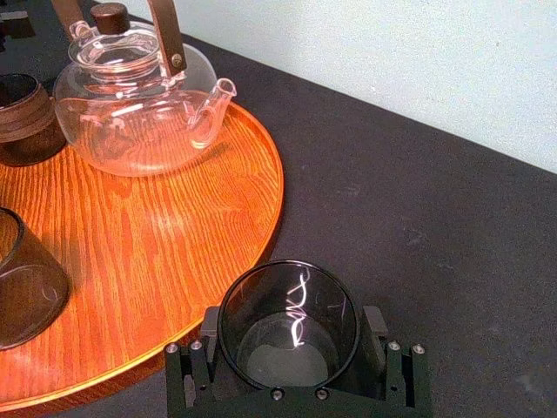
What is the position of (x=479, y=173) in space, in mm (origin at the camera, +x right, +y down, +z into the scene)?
(178, -36, 305)

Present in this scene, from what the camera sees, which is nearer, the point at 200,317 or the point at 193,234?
the point at 200,317

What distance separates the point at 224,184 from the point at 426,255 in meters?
0.172

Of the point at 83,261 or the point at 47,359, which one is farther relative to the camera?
the point at 83,261

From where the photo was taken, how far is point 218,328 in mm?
162

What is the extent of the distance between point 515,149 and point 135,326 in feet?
1.182

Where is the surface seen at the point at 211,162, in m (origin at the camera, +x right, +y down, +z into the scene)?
(-0.064, -0.048, 0.318)

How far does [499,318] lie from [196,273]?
0.200 m

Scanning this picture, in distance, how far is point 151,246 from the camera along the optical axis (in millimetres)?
255

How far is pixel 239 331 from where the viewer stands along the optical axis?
0.610 ft

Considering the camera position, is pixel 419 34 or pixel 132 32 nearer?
pixel 132 32

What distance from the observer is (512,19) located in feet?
0.886

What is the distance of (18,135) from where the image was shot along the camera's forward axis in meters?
0.299

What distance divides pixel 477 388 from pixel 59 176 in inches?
14.17

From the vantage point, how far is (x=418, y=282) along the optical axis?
9.19 inches

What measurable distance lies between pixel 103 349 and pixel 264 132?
21.8 centimetres

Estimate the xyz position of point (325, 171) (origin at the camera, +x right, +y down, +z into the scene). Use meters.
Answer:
(0.040, -0.038, 0.311)

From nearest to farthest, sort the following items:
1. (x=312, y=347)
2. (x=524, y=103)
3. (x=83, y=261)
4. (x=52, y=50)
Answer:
(x=312, y=347) < (x=83, y=261) < (x=524, y=103) < (x=52, y=50)

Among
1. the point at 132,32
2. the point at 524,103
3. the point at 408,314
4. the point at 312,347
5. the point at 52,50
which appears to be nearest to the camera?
the point at 312,347

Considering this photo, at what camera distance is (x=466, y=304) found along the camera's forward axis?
0.222 metres

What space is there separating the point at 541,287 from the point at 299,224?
171 millimetres

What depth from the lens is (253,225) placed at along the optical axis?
0.872ft

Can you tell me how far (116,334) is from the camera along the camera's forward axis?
210 millimetres
